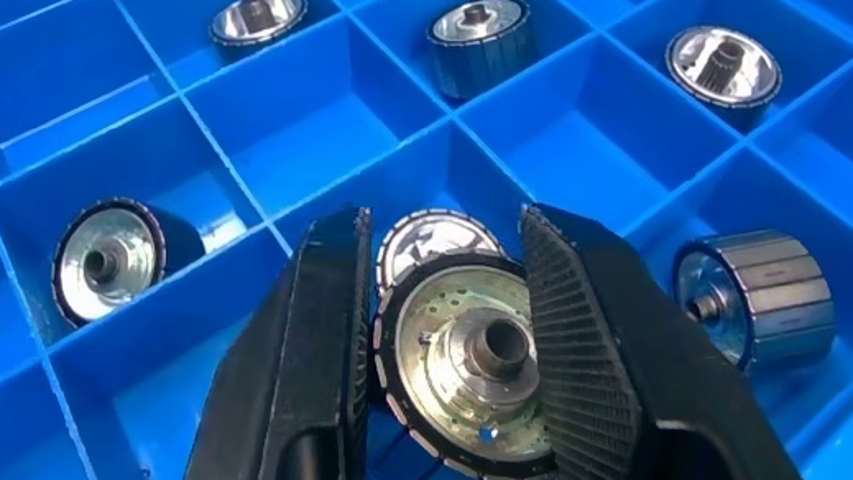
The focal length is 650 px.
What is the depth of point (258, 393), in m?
0.063
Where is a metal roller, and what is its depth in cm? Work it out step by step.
Position in the image: (753, 286)
Endpoints: (742, 234), (767, 369)
Span in pixels = √((767 − 742)² + (369 − 234)²) = 137 px
Real span ≈ 3.0 cm
Distance from the camera = focal length × real span ÷ span in pixels = 650 × 3.0 ÷ 137 = 14.2 cm
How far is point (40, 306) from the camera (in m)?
0.149
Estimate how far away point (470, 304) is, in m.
0.104
